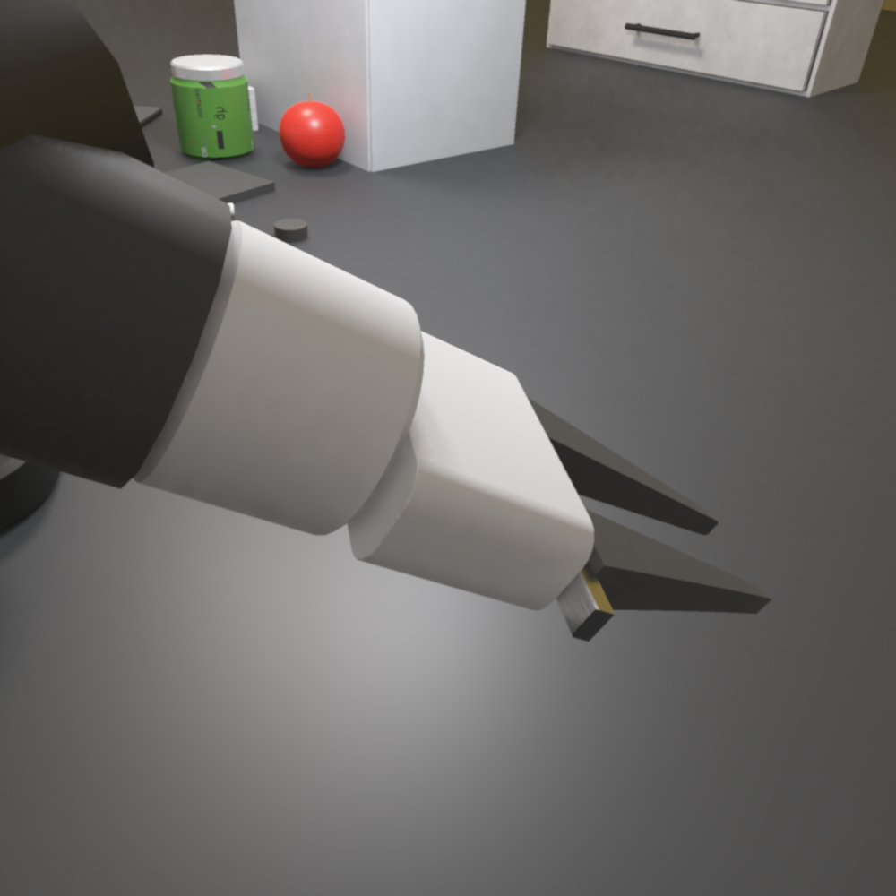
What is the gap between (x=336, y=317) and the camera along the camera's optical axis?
16.5 centimetres

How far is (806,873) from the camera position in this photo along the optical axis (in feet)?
0.91

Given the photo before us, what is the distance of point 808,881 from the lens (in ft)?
0.90

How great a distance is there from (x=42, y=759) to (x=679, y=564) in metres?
0.25

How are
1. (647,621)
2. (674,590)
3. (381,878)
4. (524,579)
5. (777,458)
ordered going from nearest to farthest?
(524,579), (674,590), (381,878), (647,621), (777,458)

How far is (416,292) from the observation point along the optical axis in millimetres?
654

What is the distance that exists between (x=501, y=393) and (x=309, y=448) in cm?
7.6

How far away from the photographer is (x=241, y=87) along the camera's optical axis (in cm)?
90.1

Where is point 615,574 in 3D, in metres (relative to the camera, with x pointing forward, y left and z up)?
(0.197, -0.042, -0.032)

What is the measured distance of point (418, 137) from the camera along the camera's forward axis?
93.6 cm

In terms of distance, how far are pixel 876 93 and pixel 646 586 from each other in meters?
1.54

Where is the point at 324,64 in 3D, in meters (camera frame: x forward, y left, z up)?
(0.910, 0.142, 0.442)

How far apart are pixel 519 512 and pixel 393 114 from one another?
82.6cm

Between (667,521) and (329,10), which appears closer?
(667,521)

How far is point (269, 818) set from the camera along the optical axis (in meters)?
0.29

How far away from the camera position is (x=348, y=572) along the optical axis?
0.39 m

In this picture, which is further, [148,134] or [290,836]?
[148,134]
